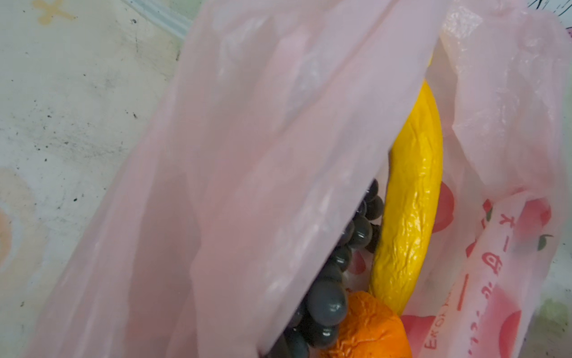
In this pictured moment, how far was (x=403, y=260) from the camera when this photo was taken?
184mm

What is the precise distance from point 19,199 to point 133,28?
12.2 centimetres

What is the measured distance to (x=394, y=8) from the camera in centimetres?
7.3

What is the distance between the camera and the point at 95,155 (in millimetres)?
167

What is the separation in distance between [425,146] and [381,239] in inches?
2.21

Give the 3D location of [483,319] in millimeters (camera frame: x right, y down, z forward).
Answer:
(96, 63, 161)

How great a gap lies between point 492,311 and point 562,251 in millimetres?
230

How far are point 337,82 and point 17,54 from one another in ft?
0.650

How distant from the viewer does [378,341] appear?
0.155 m

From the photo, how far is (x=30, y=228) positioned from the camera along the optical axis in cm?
14.6

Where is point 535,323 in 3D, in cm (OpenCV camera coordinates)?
(20.6, 11.1, 27.9)

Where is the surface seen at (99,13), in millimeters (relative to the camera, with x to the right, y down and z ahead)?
(-125, -103, 188)

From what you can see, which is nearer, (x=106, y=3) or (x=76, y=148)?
(x=76, y=148)

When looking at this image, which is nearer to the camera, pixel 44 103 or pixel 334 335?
pixel 334 335

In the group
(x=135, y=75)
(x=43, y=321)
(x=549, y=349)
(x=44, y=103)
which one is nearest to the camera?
(x=43, y=321)

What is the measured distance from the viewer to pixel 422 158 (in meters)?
0.178

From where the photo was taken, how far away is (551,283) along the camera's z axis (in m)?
0.303

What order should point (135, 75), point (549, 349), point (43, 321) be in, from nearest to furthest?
point (43, 321), point (135, 75), point (549, 349)

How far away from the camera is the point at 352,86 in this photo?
0.068 m

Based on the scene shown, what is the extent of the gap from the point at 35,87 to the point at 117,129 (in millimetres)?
49

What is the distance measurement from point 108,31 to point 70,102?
0.054 meters

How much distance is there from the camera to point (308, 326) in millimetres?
137

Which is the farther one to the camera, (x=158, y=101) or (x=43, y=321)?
(x=158, y=101)
